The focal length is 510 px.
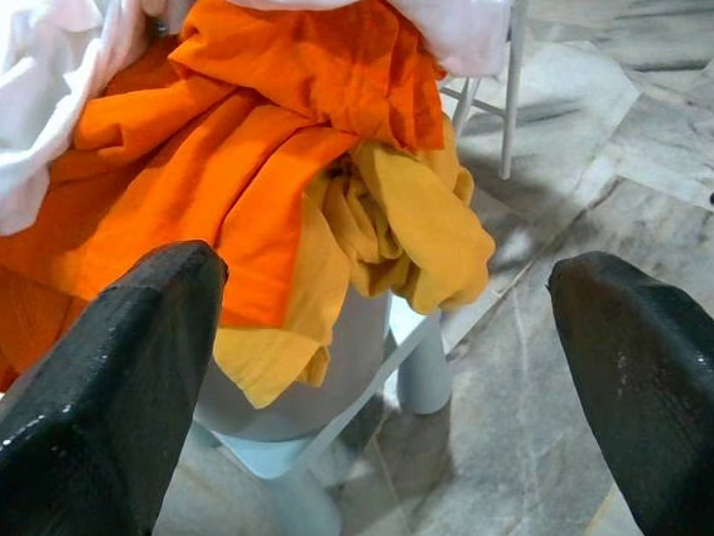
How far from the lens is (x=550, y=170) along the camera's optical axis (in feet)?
3.788

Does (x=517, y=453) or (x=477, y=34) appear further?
(x=517, y=453)

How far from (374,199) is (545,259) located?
0.818 metres

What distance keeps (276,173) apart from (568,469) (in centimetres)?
71.6

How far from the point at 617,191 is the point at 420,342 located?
0.709 m

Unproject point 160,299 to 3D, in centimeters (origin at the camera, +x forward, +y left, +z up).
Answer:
(7.4, 2.8, -0.5)

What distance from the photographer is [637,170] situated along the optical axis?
113.7 cm

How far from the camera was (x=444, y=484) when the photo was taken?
0.753 meters

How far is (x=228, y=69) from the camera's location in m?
0.242

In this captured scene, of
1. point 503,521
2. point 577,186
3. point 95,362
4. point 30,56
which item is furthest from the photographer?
point 577,186

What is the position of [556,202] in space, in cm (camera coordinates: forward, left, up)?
(109.3, -43.1, 14.1)

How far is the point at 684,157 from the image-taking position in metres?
1.154

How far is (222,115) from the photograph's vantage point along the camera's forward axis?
253 mm

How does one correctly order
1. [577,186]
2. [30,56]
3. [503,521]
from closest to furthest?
[30,56], [503,521], [577,186]

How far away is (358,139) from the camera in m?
0.246

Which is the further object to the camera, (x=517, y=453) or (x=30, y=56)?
(x=517, y=453)

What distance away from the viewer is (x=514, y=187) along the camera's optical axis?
1.126 meters

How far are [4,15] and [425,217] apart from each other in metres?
0.213

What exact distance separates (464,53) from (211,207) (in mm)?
149

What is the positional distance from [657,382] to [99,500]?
72 millimetres

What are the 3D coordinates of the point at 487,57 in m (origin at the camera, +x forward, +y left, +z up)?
(0.272, -0.070, 0.113)

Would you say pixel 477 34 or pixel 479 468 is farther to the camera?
pixel 479 468

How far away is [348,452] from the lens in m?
0.791
